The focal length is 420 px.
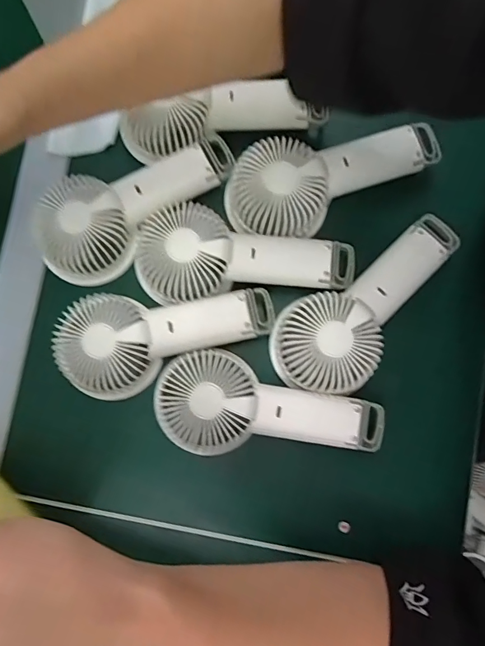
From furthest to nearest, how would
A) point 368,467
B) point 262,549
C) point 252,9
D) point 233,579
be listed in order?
point 368,467
point 262,549
point 252,9
point 233,579

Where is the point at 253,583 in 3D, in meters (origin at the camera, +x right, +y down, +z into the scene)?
(0.007, 0.153, 0.238)

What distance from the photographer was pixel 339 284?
0.366 meters

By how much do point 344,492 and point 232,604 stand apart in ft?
0.630

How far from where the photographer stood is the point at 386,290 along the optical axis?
355 millimetres

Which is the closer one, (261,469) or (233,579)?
(233,579)

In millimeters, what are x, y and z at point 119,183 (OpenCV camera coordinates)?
(-106, -118, 366)

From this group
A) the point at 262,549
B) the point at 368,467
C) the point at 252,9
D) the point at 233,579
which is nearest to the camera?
the point at 233,579

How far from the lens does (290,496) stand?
0.378 meters

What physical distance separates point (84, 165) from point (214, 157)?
0.129m

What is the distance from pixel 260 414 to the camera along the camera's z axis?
12.98 inches

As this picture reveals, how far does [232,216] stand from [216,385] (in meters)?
0.156

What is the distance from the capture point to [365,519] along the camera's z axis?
35.5cm

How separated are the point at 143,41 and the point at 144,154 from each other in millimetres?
140

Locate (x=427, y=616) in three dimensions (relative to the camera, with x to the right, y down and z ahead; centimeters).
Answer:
(11.6, 18.6, 26.0)

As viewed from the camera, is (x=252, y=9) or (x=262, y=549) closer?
(x=252, y=9)

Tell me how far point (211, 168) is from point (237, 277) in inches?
3.85

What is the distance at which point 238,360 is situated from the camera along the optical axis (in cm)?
36.4

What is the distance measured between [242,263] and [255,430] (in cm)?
13.7

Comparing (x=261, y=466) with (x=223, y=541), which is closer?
(x=223, y=541)

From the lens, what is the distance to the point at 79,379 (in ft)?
1.139

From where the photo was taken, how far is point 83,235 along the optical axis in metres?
0.346

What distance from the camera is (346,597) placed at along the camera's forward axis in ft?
0.841
